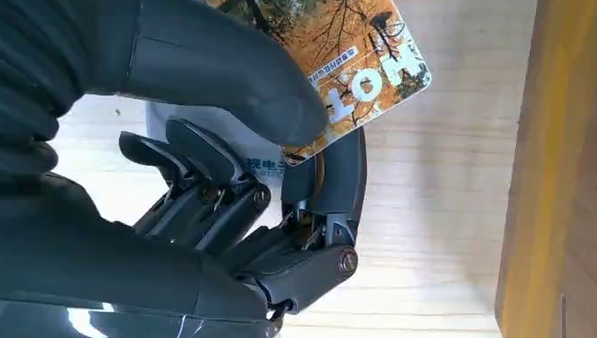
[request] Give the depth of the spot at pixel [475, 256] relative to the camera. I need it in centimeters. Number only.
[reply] 14.8
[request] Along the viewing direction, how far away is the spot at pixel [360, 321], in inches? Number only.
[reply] 6.7
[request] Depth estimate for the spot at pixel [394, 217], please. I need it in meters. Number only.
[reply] 0.152
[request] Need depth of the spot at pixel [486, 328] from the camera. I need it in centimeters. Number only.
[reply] 15.6
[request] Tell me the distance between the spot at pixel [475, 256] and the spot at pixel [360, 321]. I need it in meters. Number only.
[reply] 0.059
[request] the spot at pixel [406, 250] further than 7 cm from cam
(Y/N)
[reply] Y
